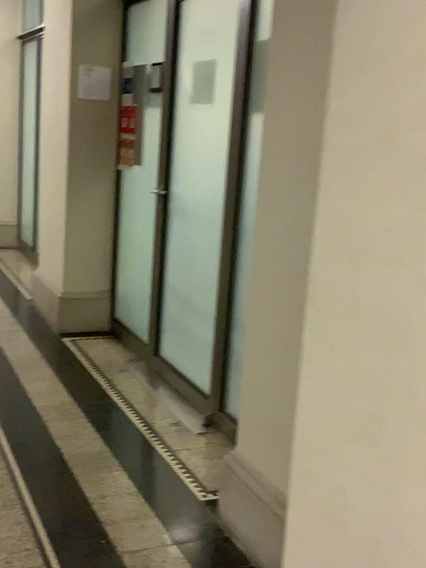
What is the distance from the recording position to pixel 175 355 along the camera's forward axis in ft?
14.5

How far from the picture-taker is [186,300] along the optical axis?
4.28m

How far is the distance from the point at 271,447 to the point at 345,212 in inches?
51.4

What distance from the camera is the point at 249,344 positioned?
128 inches

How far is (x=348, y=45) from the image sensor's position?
1.50m

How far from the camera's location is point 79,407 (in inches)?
149

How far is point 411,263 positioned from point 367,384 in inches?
10.4

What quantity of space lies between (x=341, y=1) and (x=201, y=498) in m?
1.99

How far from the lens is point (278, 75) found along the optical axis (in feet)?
8.16

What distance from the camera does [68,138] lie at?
492 centimetres

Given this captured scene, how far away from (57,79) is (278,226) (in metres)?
2.92

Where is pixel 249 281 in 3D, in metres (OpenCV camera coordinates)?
(0.16, -0.01, 3.42)

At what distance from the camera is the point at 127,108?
4.97 meters

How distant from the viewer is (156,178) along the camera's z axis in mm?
4614

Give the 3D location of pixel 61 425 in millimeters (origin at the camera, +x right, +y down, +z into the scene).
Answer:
(-686, 640, 3551)

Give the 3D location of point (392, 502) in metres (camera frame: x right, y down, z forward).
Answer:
(0.32, 0.39, 1.38)
